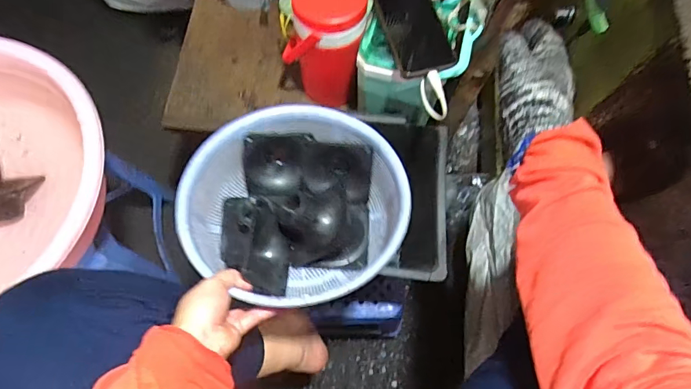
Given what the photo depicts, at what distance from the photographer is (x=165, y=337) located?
14.93 inches

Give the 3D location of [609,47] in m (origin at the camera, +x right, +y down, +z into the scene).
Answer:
(0.400, -0.223, 0.672)

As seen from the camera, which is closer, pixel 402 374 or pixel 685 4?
pixel 685 4

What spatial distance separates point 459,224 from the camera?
1.12 metres

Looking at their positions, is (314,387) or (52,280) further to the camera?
(314,387)

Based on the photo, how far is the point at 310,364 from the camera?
68.8 cm

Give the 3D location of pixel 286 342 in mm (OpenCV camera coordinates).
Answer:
(-87, 218, 648)

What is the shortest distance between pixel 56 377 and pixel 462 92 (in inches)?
24.48

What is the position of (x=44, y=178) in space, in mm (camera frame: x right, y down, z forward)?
(-461, -24, 673)

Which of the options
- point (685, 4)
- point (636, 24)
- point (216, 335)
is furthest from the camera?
point (636, 24)

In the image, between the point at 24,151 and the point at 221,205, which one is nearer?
the point at 221,205

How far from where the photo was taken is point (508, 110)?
1.401 ft

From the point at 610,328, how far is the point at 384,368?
791 mm

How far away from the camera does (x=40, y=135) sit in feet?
2.21

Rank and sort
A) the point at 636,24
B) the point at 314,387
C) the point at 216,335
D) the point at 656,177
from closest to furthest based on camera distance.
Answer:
1. the point at 216,335
2. the point at 636,24
3. the point at 656,177
4. the point at 314,387

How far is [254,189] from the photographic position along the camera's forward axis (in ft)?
1.98

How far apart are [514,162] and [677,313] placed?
0.563ft

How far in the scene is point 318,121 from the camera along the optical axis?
22.61 inches

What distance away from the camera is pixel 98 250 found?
0.70 m

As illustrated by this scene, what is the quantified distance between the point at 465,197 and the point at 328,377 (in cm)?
54.0

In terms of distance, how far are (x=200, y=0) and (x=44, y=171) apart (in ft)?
1.33

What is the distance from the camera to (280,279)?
530mm
